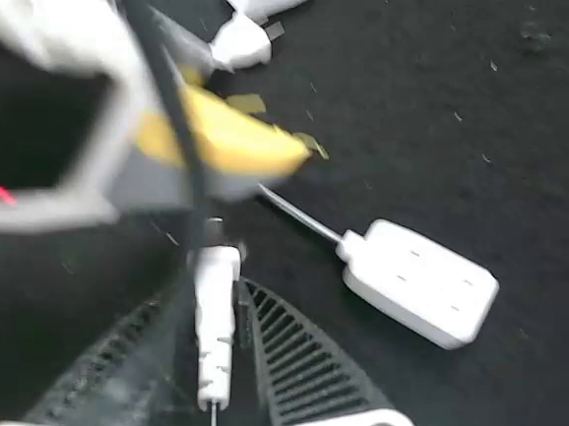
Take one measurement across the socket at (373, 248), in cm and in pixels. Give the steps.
Real size ≈ 3.1 cm
Opposite edges: (352, 290), (388, 221)
Apparent size = √((388 - 352)² + (290 - 221)²) = 78 px
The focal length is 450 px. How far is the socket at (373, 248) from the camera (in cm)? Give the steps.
Depth = focal length · real size / apparent size = 450 · 3.1 / 78 = 17.9 cm
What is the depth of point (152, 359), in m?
0.095
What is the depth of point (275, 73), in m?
0.230
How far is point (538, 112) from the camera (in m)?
0.221
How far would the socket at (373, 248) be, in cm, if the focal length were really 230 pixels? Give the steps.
Depth = focal length · real size / apparent size = 230 · 3.1 / 78 = 9.1 cm
